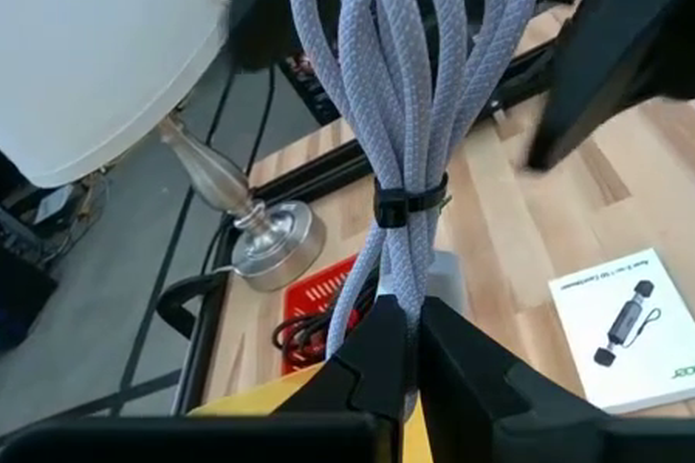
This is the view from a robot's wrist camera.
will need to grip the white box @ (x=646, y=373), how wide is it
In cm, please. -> 8.4
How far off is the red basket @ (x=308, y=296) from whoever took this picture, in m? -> 0.524
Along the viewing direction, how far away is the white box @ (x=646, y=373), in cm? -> 33.3
